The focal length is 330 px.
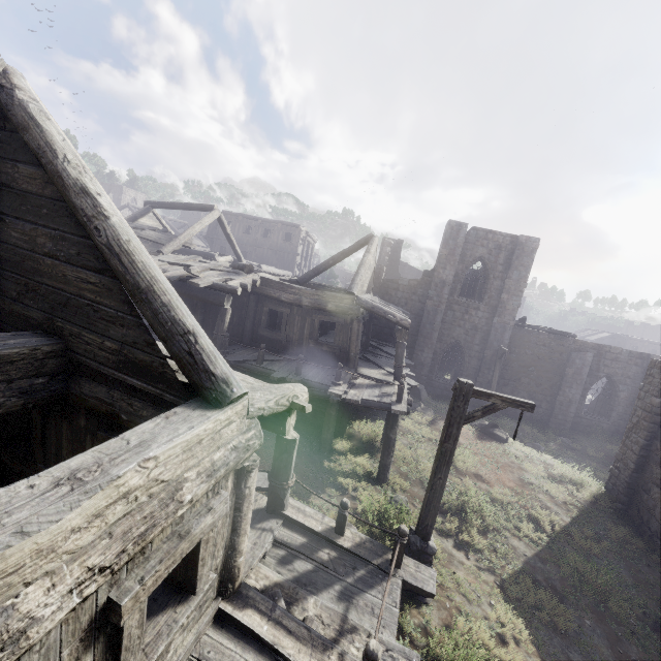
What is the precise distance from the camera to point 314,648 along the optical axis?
169 inches

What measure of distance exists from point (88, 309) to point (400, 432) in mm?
14207

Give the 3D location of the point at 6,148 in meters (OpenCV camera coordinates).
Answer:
(-4.26, -2.40, 4.34)

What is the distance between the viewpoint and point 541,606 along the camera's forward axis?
26.9ft

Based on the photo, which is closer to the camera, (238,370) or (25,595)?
(25,595)

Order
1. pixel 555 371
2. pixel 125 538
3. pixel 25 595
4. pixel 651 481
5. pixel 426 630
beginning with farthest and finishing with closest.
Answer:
pixel 555 371, pixel 651 481, pixel 426 630, pixel 125 538, pixel 25 595

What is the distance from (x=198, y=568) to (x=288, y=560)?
8.88 ft

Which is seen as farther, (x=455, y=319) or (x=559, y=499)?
(x=455, y=319)

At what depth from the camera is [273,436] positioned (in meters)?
12.4

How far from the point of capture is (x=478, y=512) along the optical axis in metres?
11.3

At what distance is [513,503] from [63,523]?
1419 cm

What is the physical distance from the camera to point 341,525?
6.30 metres

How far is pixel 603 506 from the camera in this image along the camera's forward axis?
12469mm

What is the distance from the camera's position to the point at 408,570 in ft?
19.7

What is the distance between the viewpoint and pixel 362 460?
12.5 meters

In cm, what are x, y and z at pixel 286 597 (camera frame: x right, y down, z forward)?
(-67, 409, 506)

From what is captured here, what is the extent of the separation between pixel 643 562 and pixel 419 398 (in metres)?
11.2

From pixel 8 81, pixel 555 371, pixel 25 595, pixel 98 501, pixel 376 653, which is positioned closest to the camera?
pixel 25 595

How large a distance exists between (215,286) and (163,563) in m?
10.6

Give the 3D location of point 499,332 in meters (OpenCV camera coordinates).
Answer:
(11.62, 0.11, 22.73)

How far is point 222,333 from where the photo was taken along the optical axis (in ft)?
41.3

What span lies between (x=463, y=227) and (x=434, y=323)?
682 centimetres

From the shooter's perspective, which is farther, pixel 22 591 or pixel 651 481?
pixel 651 481
